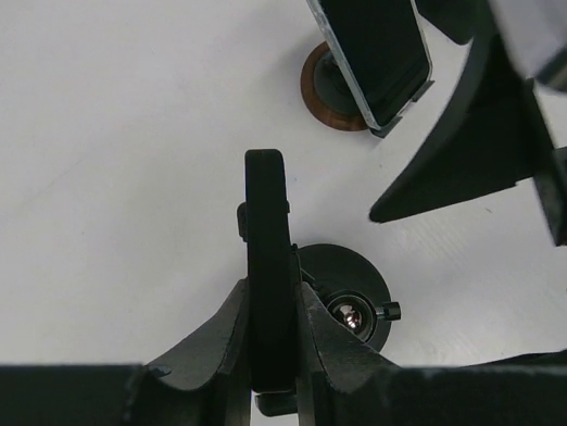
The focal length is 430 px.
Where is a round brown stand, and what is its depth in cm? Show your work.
Pixel: (329, 101)
Endpoints: (308, 57), (344, 131)
Span in pixels = √((344 − 308)² + (131 − 57)²) = 82 px
Actual span ≈ 7.7 cm
Depth = focal length × actual span ÷ span in pixels = 430 × 7.7 ÷ 82 = 40.4 cm
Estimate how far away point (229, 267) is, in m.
0.373
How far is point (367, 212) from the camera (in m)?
0.377
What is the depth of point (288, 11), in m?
0.407
